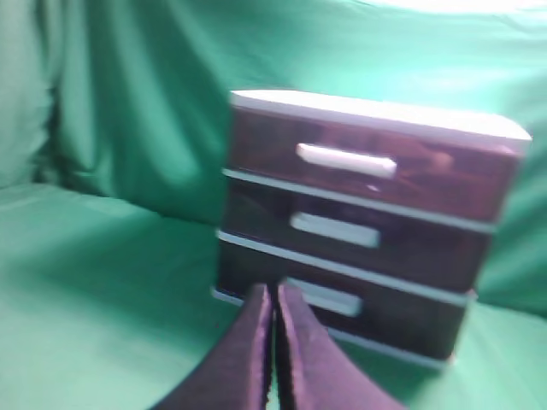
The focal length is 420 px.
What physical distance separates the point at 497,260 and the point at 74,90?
89.7cm

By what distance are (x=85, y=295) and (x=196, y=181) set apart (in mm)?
333

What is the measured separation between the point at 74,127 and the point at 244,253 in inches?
24.09

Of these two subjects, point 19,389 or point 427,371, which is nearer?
point 19,389

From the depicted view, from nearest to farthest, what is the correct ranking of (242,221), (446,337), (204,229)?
(446,337)
(242,221)
(204,229)

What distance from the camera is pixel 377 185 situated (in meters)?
0.471

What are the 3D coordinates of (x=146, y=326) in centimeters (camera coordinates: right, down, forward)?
(-15.7, 16.8, 51.5)

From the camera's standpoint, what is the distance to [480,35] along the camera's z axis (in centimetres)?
59.6

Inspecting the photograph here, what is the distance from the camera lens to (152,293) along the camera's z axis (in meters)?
0.588

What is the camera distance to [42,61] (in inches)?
36.16

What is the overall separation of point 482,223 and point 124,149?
2.393 ft

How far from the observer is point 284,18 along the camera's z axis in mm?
705

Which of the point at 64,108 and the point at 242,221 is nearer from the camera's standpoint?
the point at 242,221

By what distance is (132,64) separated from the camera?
851mm

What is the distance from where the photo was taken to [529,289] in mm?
645

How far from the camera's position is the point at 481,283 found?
26.14 inches

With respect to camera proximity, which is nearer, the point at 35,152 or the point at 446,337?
the point at 446,337

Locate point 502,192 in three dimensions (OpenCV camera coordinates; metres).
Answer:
(0.230, 0.003, 0.430)

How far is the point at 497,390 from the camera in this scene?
46.2 centimetres

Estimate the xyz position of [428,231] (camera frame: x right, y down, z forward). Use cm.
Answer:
(16.8, 4.7, 46.2)

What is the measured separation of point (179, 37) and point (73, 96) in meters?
0.316

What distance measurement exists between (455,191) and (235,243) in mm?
279

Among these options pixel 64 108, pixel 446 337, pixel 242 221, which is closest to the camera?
pixel 446 337
